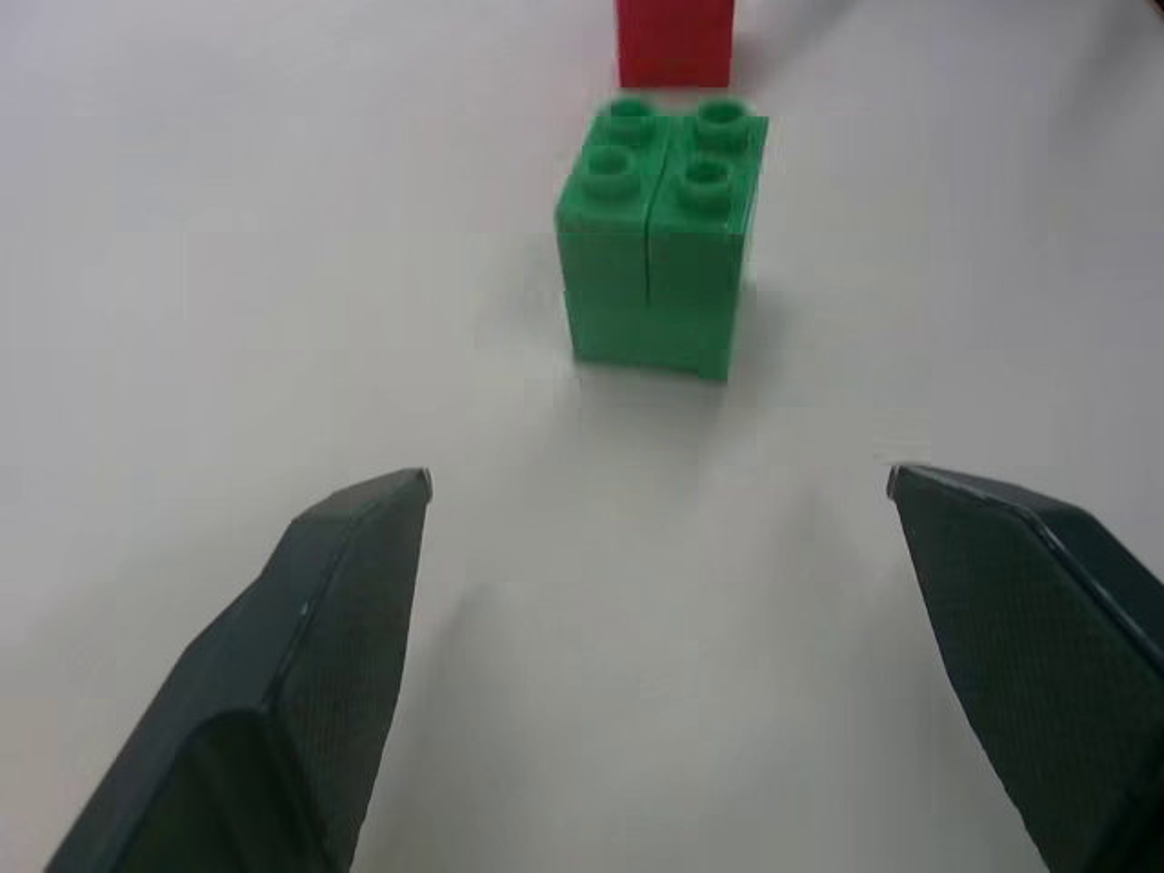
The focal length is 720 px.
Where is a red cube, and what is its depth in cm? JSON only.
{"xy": [673, 40], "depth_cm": 18.8}
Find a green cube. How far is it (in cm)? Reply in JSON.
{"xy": [655, 235], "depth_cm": 11.6}
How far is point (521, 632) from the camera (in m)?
0.112
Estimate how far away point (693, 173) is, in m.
0.119
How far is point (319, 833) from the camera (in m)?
0.063
